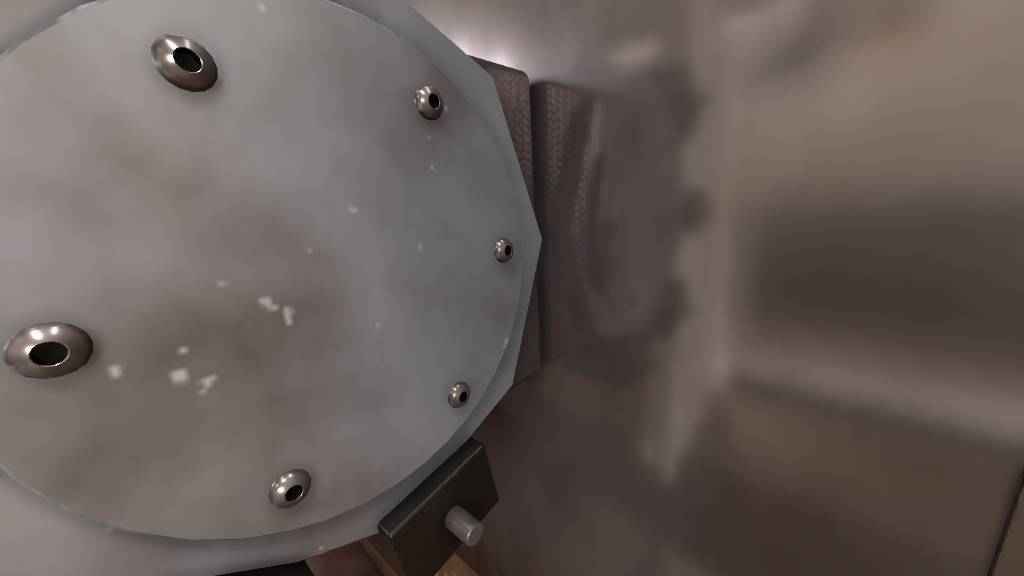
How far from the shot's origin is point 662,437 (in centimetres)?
20.3

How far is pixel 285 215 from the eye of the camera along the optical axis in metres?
0.108

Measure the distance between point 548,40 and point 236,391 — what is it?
20.8 centimetres

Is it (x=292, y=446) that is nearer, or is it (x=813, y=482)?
(x=292, y=446)

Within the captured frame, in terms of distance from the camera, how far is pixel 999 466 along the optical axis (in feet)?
0.401

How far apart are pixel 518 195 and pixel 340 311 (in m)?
0.106

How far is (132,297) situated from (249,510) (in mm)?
69

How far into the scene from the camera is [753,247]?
0.155 meters

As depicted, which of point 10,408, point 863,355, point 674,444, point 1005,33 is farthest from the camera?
point 674,444

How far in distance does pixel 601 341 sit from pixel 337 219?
0.506 ft

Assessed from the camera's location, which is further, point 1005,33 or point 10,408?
point 1005,33

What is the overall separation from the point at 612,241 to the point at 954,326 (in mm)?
124

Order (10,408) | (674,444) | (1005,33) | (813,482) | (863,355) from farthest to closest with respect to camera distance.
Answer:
(674,444)
(813,482)
(863,355)
(1005,33)
(10,408)

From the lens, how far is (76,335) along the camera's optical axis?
79 millimetres

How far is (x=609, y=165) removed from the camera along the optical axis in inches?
7.41

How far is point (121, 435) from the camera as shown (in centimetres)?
8.8

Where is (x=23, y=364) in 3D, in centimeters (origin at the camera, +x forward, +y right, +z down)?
(7.4, -9.8, 1.5)

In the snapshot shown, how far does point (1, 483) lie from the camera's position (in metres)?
0.080

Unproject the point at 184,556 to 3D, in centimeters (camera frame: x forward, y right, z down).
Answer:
(10.5, -9.3, 7.6)

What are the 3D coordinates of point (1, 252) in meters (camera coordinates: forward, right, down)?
(0.072, -0.100, -0.007)

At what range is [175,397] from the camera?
95 mm

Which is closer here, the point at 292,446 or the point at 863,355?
the point at 292,446

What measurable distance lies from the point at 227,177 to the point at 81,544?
96mm
